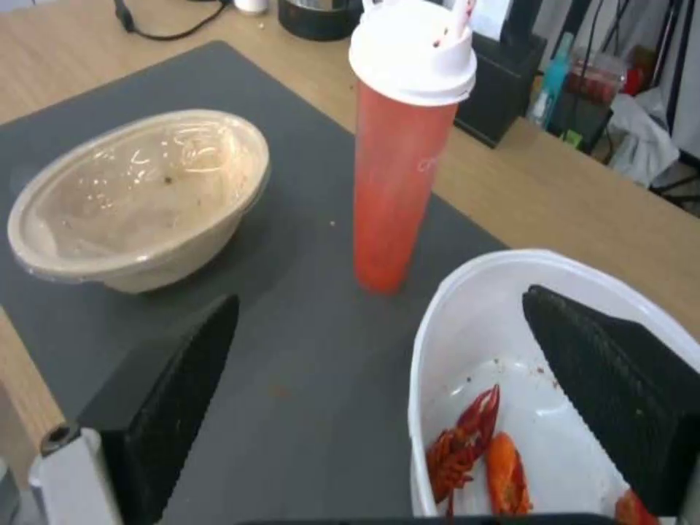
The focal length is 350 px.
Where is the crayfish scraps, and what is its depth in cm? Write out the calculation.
Pixel: (467, 444)
Opposite edges: (441, 433), (483, 455)
Size in pixels = sqrt((483 - 441)**2 + (455 - 433)**2) = 47 px
Real size ~ 3.5 cm
Depth = focal length * real size / size in pixels = 350 * 3.5 / 47 = 26.1 cm
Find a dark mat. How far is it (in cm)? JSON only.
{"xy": [292, 408], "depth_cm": 29.3}
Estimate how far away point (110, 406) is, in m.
0.074
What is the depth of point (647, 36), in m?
2.026
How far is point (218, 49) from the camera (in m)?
0.596
